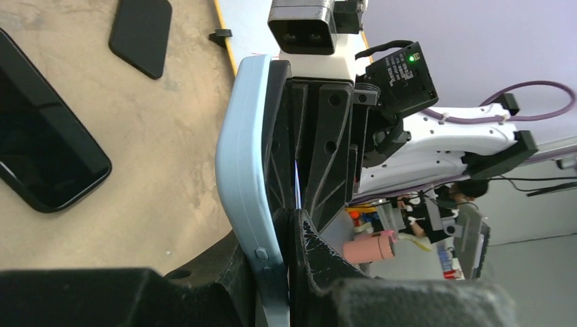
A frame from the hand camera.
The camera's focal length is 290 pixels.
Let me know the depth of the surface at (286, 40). About 0.205 metres
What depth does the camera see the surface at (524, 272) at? About 2.854 metres
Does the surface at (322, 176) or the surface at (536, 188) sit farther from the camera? The surface at (536, 188)
